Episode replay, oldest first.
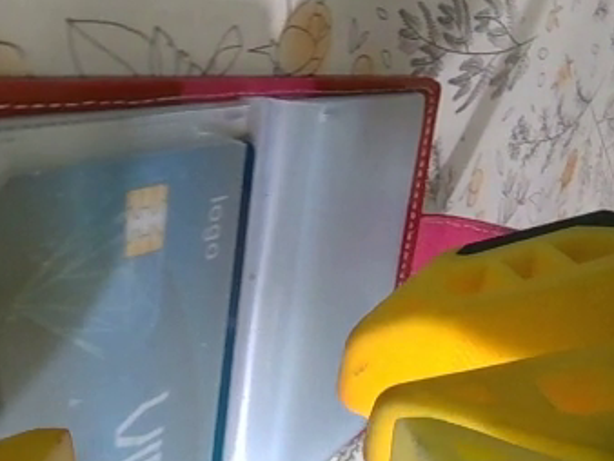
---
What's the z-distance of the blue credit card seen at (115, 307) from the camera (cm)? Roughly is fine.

11

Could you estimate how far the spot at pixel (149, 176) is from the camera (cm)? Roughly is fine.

11

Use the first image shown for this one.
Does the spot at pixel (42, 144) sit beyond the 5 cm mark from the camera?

Yes

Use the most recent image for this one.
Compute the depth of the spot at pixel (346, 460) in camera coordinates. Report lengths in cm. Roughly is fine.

23

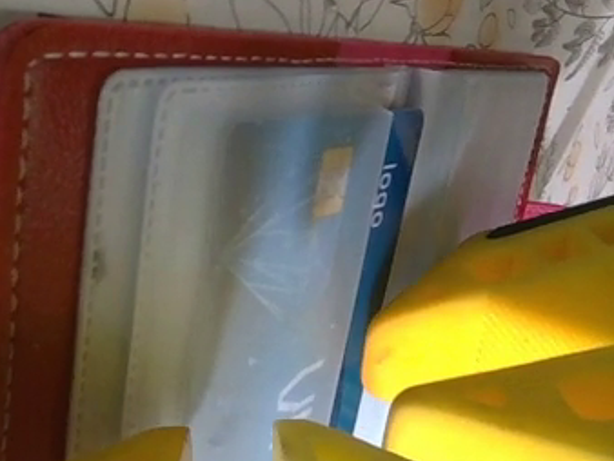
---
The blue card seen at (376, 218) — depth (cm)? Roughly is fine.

13

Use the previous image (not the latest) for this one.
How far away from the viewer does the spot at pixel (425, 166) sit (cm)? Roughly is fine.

20

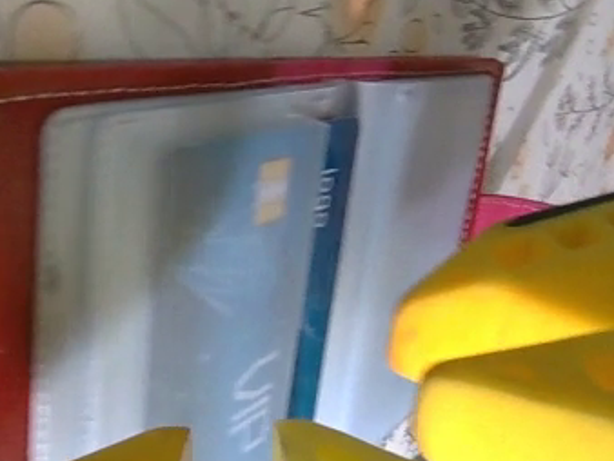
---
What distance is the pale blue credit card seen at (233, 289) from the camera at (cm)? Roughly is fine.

12

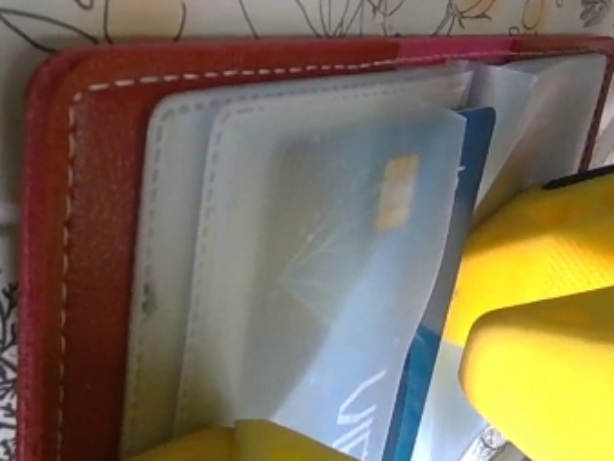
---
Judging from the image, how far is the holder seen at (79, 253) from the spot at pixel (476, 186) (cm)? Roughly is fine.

8

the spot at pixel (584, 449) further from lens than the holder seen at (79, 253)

Yes

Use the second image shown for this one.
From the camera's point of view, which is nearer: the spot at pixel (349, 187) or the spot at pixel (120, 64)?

spot at pixel (120, 64)

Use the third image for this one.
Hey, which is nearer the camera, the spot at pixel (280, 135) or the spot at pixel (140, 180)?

spot at pixel (140, 180)

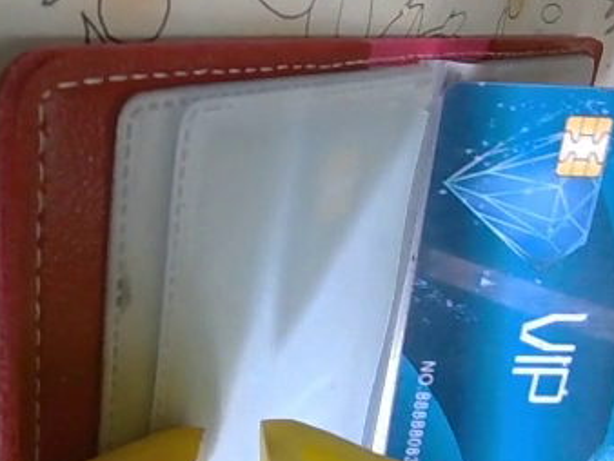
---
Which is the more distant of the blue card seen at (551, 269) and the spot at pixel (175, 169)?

blue card seen at (551, 269)

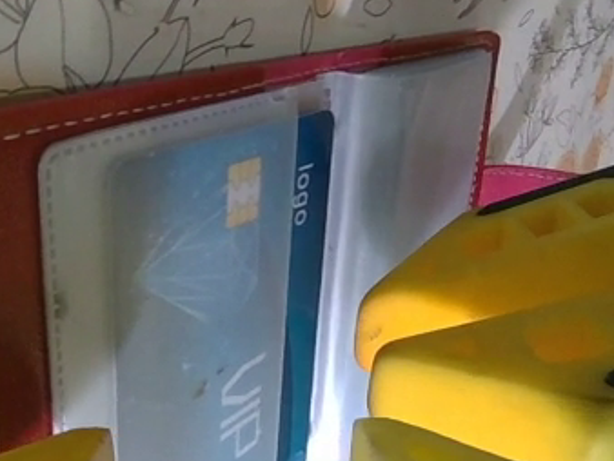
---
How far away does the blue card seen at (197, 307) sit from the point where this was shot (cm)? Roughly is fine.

11

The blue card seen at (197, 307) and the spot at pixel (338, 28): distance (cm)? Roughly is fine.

6

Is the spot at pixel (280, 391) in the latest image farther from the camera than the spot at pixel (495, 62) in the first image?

No

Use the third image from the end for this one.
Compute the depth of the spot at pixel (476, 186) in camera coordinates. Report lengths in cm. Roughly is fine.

13

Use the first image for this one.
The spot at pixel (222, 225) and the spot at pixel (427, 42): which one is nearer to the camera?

spot at pixel (222, 225)

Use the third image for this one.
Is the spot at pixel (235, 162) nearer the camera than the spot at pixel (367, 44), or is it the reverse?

spot at pixel (235, 162)

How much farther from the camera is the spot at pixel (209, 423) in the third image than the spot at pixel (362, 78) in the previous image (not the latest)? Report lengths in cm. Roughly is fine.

2

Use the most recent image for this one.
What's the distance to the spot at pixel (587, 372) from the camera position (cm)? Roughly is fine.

10

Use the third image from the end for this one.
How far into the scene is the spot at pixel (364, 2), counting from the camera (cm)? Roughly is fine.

10

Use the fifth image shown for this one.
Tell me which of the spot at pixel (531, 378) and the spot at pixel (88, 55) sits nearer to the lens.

spot at pixel (88, 55)

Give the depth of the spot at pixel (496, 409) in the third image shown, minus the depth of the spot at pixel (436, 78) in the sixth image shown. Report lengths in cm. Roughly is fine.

-5

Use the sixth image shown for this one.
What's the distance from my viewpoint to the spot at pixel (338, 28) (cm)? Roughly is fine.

14

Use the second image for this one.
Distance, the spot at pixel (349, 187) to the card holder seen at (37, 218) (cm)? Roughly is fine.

6

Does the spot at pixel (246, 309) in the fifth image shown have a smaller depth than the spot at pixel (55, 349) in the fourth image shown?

No

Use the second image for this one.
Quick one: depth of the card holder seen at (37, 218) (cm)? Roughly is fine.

7

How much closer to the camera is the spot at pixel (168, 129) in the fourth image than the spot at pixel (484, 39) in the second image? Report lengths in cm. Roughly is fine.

9

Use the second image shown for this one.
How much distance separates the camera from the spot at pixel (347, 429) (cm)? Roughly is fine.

15

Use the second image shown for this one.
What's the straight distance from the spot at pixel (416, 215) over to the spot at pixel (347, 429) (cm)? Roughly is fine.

5

